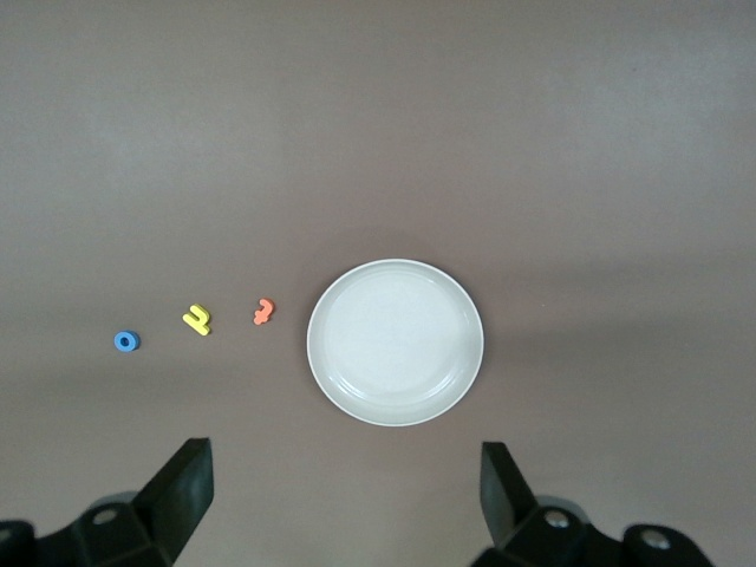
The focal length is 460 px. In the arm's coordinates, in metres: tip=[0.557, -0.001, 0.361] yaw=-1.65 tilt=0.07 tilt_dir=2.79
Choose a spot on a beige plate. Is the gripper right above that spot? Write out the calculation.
Beige plate: pixel (395, 341)
Spot straight below the gripper: (374, 280)
Offset right in the image: about 0.023 m
Offset up in the image: about -0.074 m
Image right, in the arm's axes = (cos(yaw), sin(yaw)) = (cos(-1.65), sin(-1.65)) = (-0.079, -0.997)
Image up, in the arm's axes = (-sin(yaw), cos(yaw)) = (0.997, -0.079)
Move = offset right * image right + offset up * image up = 0.023 * (-0.079, -0.997) + (-0.074) * (0.997, -0.079) = (-0.076, -0.017) m
Goal = tip + move = (0.557, -0.001) + (-0.076, -0.017) = (0.481, -0.018) m
Length of the move = sqrt((-0.076)^2 + (-0.017)^2) = 0.078 m
Lined up (within 0.02 m)? 0.078 >= 0.02, so no
